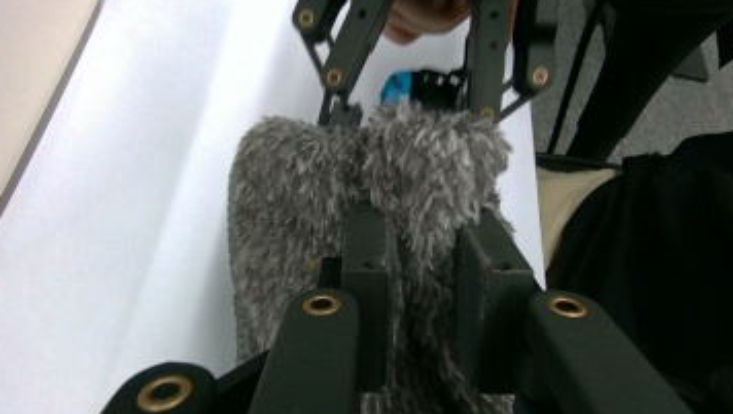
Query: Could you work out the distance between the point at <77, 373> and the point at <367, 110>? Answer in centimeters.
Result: Estimated: 21.6 cm.
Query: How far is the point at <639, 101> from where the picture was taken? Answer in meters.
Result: Maybe 0.472 m.
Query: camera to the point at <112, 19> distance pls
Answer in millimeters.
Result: Its depth is about 310 mm.
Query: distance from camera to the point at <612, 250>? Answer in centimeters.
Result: Its depth is about 34.0 cm.
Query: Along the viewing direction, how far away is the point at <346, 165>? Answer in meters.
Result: Estimated at 0.103 m.
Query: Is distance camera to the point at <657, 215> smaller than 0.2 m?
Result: no
